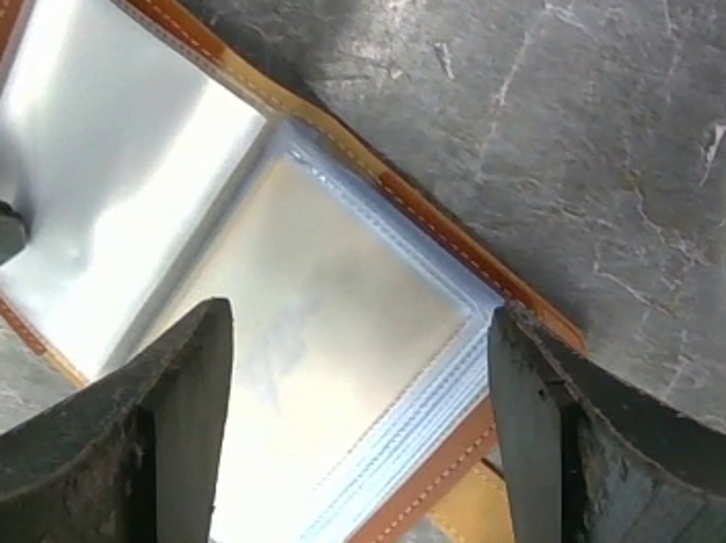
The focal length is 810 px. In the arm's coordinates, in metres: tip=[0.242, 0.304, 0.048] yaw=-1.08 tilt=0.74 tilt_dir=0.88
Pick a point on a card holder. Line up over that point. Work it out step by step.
Card holder: pixel (173, 182)
Where the gripper would land: (392, 286)
Error right in the image ≈ -0.054 m
Error up in the image ≈ 0.020 m
Image right, in the arm's axes = (cos(yaw), sin(yaw)) = (cos(-1.08), sin(-1.08)) = (0.471, -0.882)
Image up, in the arm's axes = (-sin(yaw), cos(yaw)) = (0.882, 0.471)
Move = error right × image right + error up × image up = -0.054 × (0.471, -0.882) + 0.020 × (0.882, 0.471) = (-0.008, 0.057) m
Target = tip + move = (0.242, 0.304) + (-0.008, 0.057) = (0.234, 0.361) m
Distance to move = √((-0.008)² + 0.057²) = 0.058 m
Lined up to begin with (within 0.02 m)? 0.058 ≥ 0.02, so no
